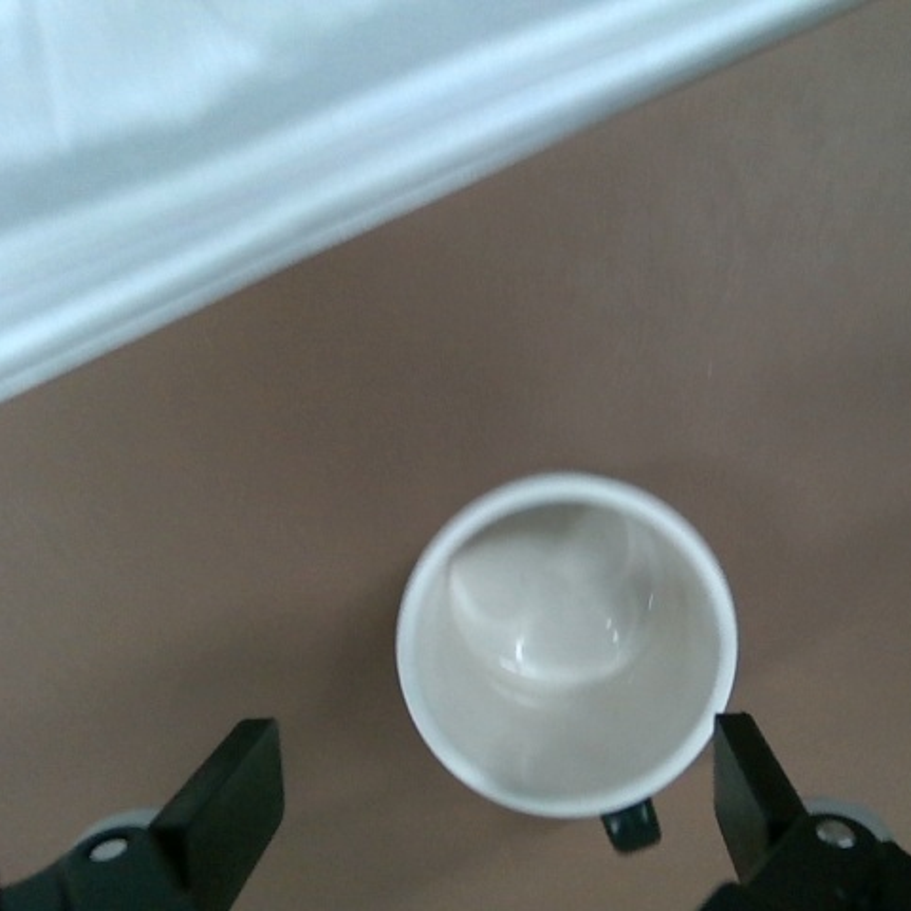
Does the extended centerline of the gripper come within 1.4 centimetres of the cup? no
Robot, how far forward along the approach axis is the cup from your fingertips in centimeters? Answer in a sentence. That'd be 11.6 centimetres.
